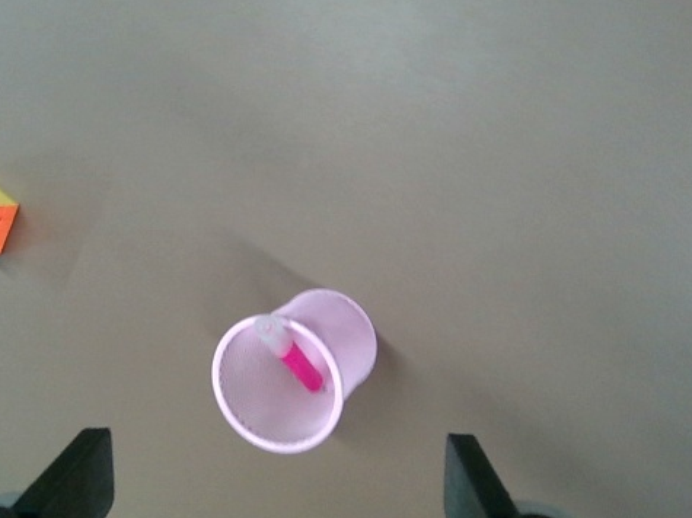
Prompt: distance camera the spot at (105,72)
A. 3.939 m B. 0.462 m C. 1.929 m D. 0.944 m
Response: B

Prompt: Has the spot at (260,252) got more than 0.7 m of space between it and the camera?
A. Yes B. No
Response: B

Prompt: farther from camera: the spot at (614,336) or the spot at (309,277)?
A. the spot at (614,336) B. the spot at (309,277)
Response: B

